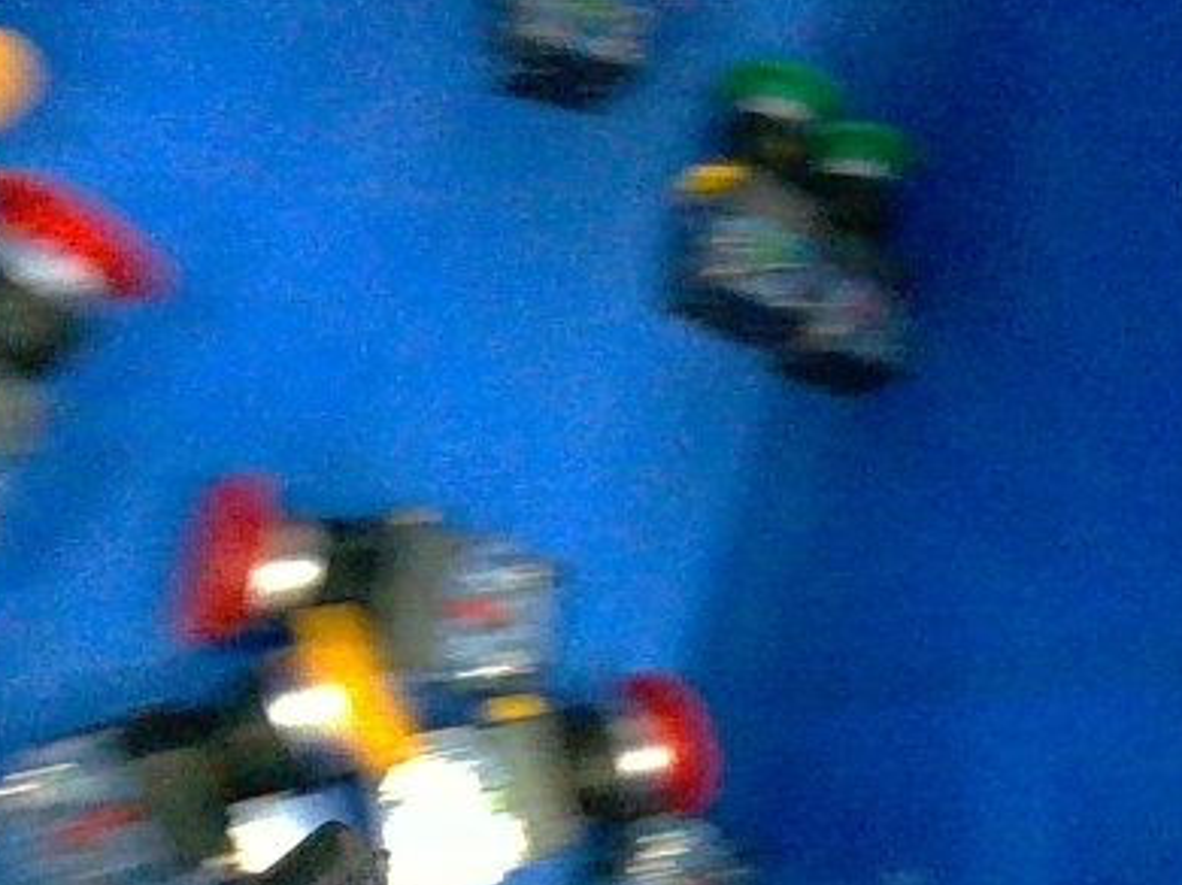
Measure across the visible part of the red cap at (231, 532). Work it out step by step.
True size ≈ 3.8 cm
Edges: (195, 640), (251, 474)
Apparent size = √((251 - 195)² + (640 - 474)²) = 175 px
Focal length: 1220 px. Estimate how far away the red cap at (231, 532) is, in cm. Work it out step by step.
Distance from the camera = focal length · true size / apparent size = 1220 · 3.8 / 175 = 26.5 cm
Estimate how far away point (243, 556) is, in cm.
24.7
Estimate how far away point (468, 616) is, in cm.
27.5
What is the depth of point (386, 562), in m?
0.265
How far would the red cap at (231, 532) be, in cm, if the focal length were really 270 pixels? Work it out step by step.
Distance from the camera = focal length · true size / apparent size = 270 · 3.8 / 175 = 5.9 cm
